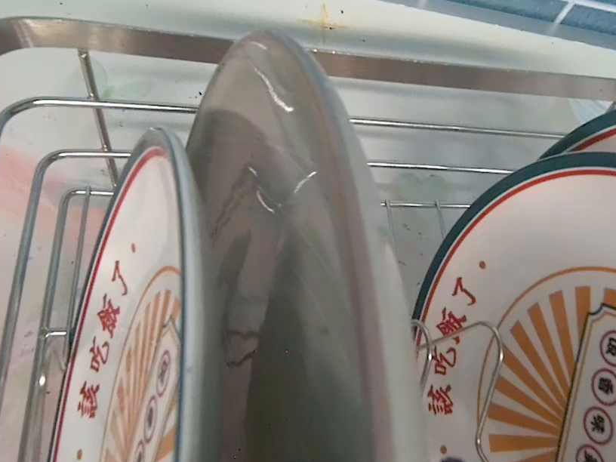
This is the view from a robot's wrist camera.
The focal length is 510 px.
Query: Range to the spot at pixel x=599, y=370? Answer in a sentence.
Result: The camera's distance to the spot at pixel x=599, y=370 comes out to 6.7 inches.
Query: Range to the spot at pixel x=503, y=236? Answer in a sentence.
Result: The camera's distance to the spot at pixel x=503, y=236 comes out to 8.3 inches.
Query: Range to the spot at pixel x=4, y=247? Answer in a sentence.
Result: The camera's distance to the spot at pixel x=4, y=247 comes out to 10.7 inches.
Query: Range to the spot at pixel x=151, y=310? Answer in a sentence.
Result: The camera's distance to the spot at pixel x=151, y=310 comes out to 6.3 inches.
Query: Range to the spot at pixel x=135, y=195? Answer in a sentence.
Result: The camera's distance to the spot at pixel x=135, y=195 comes out to 6.9 inches.
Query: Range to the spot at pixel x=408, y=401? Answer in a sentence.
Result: The camera's distance to the spot at pixel x=408, y=401 comes out to 2.9 inches.
